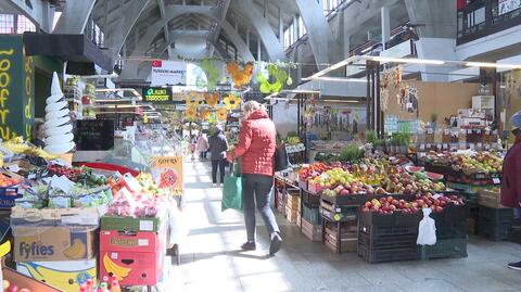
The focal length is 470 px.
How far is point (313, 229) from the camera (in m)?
5.69
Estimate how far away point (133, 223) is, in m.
3.12
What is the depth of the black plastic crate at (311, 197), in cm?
592.2
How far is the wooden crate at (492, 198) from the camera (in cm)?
579.9
